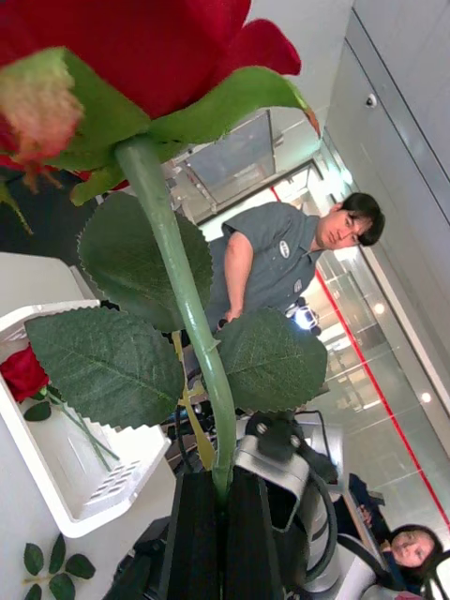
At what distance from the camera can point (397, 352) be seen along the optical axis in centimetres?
490.6

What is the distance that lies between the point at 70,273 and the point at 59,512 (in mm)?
630

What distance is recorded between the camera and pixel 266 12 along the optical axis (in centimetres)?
253.0

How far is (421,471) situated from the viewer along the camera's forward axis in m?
4.672

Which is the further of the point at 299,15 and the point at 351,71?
the point at 351,71

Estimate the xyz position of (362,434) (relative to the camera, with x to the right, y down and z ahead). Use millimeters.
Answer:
(1875, 1810, 4920)

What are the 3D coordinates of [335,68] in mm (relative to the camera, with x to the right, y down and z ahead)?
(1112, -2298, 3607)

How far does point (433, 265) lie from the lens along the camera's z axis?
373.9 centimetres

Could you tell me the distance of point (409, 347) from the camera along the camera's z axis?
487.0 centimetres

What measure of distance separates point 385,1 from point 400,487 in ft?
16.931

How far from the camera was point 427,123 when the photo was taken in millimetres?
2822

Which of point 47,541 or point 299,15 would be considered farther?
point 299,15

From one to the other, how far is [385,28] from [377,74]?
38.8 centimetres

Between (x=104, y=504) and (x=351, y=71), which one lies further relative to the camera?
(x=351, y=71)

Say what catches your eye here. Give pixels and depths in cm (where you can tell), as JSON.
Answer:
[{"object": "white box", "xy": [66, 487], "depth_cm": 63.4}, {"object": "red rose", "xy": [122, 56]}]

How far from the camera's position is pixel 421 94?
8.997 ft

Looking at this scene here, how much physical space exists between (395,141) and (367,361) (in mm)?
2864

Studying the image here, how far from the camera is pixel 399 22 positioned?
2.614 meters
